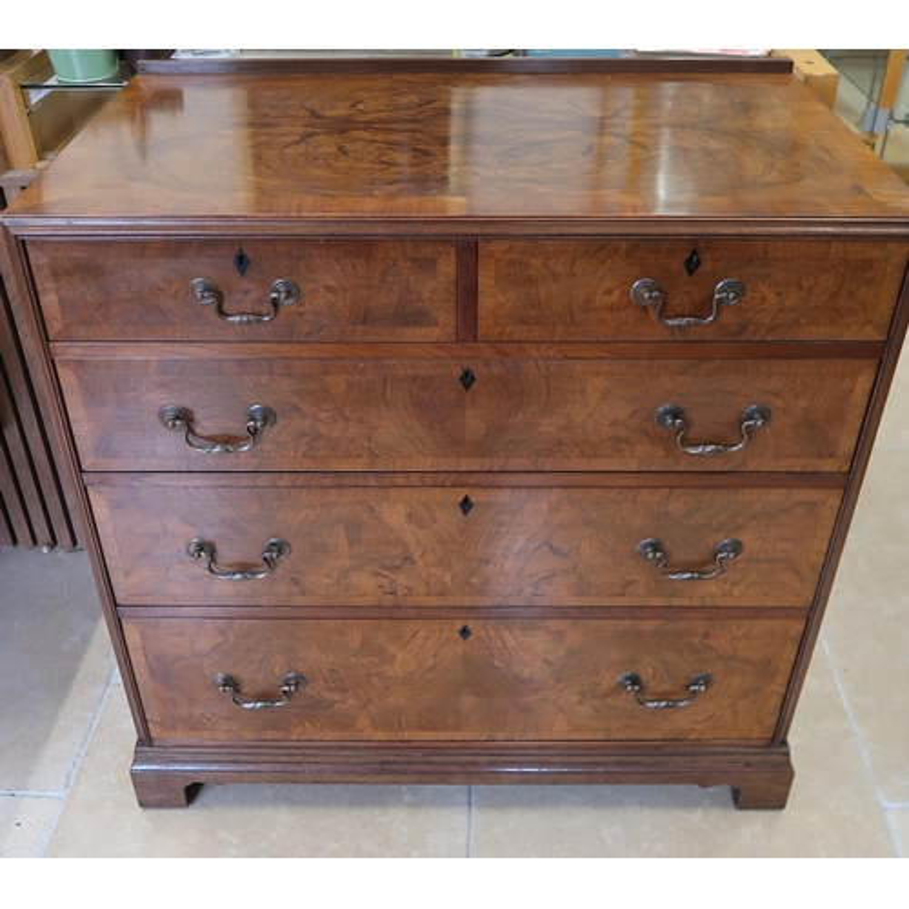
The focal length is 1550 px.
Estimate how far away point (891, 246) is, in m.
1.845
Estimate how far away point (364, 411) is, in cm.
195.6
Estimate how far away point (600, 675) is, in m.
2.180
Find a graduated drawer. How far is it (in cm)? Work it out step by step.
Position in the image: (457, 417)
Opposite edges: (71, 409), (857, 417)
Apparent size = sqrt((857 - 71)^2 + (417 - 409)^2) = 786 px
Physical size: about 99.0 cm
Depth = focal length * physical size / apparent size = 1550 * 99.0 / 786 = 195.2 cm
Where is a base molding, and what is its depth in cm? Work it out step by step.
Position in the image: (464, 764)
Opposite edges: (131, 769), (791, 769)
Apparent size = 791 - 131 = 660 px
Physical size: about 95.7 cm
Depth = focal length * physical size / apparent size = 1550 * 95.7 / 660 = 224.8 cm
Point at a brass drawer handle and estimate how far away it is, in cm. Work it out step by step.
Position in the image: (217, 448)
Opposite edges: (159, 419), (271, 426)
Apparent size = sqrt((271 - 159)^2 + (426 - 419)^2) = 112 px
Physical size: about 14.2 cm
Depth = focal length * physical size / apparent size = 1550 * 14.2 / 112 = 196.5 cm
